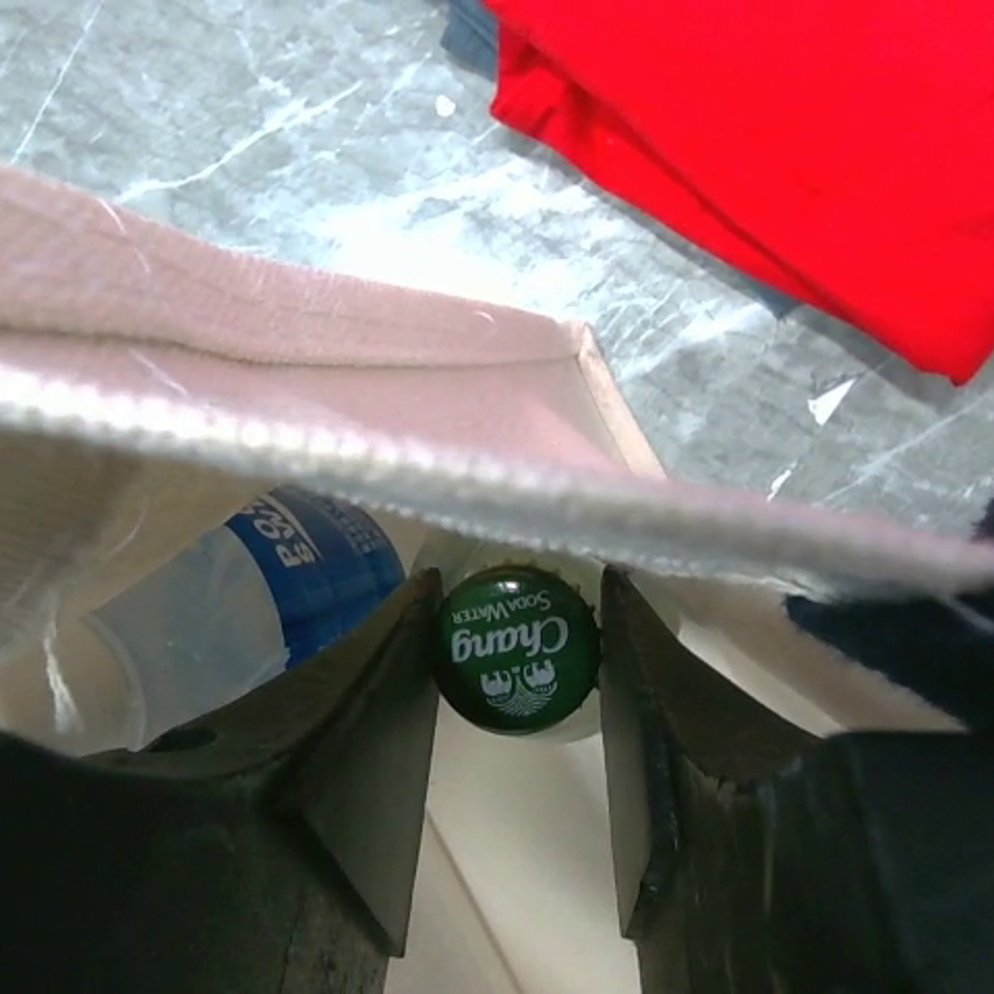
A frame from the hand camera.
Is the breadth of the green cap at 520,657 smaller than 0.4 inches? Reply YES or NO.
NO.

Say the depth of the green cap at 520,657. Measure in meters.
~0.129 meters.

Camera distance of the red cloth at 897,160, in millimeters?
~242 millimeters.

